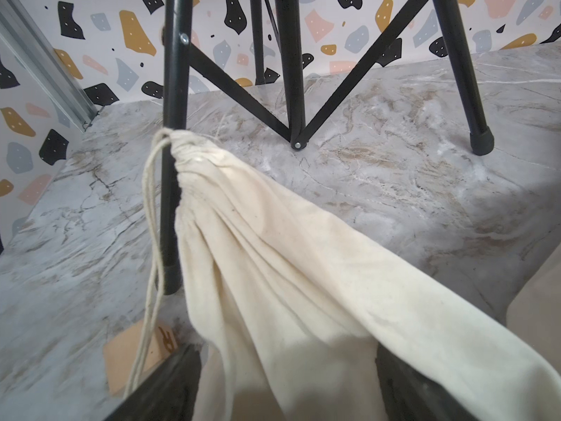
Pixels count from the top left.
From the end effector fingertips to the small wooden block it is 114mm.
